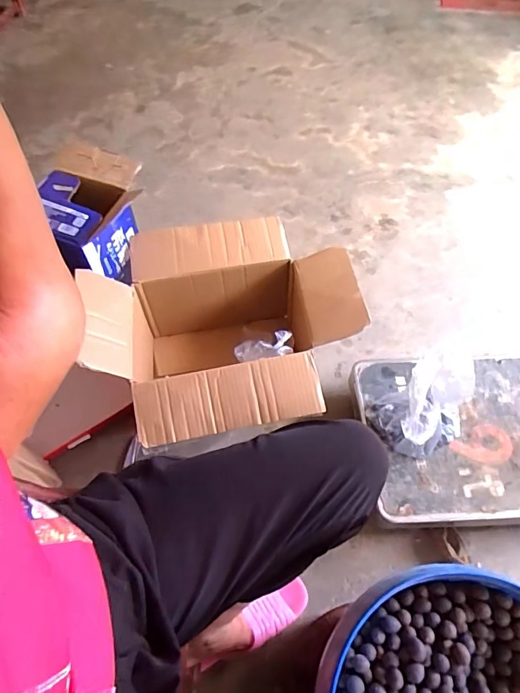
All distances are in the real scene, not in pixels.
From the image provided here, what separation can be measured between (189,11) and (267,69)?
0.573m

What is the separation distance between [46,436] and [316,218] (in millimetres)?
885

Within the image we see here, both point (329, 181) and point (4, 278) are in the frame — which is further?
point (329, 181)

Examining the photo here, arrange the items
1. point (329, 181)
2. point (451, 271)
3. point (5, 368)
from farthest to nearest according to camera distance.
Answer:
point (329, 181) → point (451, 271) → point (5, 368)

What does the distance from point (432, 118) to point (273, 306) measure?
1013 mm

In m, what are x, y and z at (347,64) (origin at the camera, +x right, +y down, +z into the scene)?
(0.327, -1.056, 1.670)

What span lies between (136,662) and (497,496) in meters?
0.630

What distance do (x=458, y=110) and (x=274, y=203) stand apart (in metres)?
0.778

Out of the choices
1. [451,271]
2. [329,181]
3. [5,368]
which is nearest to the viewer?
[5,368]

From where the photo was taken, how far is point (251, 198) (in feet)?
4.319

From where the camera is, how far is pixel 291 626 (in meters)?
0.741

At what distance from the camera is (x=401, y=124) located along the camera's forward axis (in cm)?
150.7

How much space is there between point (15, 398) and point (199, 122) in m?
1.542

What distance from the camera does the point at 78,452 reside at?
2.893 ft

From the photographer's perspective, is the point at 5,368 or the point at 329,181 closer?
the point at 5,368

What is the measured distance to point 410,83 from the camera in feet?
5.407

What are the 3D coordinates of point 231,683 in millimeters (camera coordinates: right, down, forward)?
(-46, 545, 721)

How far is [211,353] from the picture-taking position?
1041mm

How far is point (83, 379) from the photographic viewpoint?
976mm

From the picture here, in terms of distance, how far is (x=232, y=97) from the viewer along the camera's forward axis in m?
1.601

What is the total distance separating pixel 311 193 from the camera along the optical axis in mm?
1326

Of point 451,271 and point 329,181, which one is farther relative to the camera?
point 329,181

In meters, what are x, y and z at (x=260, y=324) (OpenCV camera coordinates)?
(0.002, -0.054, 1.062)
